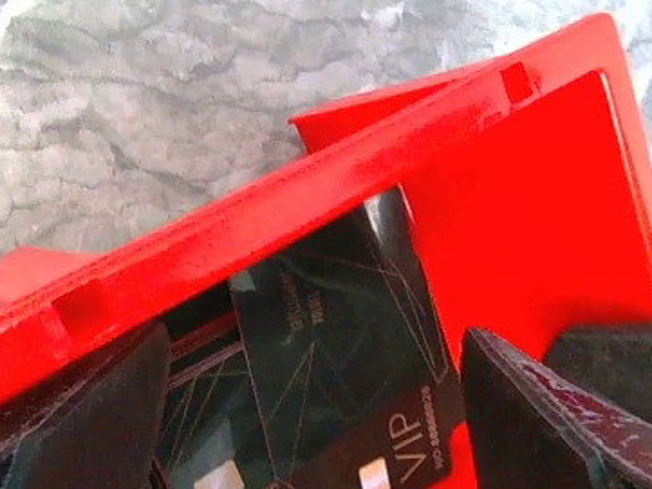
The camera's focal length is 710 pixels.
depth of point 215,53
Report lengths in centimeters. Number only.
19
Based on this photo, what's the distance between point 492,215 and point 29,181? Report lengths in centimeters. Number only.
11
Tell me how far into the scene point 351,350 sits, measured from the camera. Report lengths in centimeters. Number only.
18
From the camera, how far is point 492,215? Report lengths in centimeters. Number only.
19
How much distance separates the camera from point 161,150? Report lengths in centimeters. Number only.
18
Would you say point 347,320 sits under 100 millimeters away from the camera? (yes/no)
no
